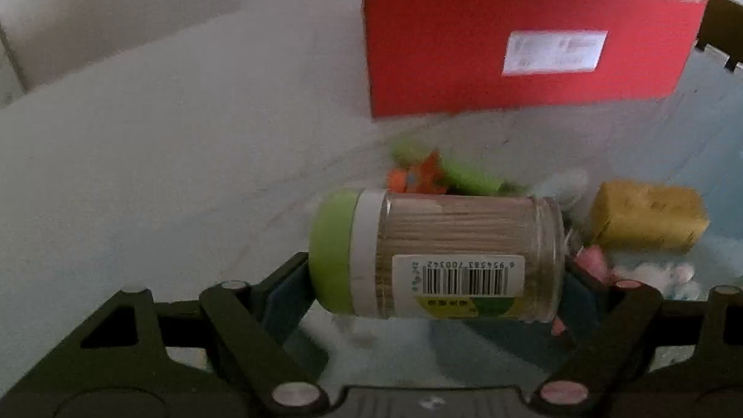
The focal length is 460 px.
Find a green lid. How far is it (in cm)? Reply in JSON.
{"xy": [335, 216], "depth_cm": 13.3}
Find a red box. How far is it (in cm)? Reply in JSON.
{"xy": [484, 12], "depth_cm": 29.5}
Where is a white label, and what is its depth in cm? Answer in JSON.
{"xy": [532, 53], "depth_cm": 32.6}
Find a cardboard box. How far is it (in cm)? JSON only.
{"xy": [634, 216], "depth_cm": 25.0}
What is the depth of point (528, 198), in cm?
14.1
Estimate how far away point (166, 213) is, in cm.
27.9
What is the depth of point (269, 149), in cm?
32.8
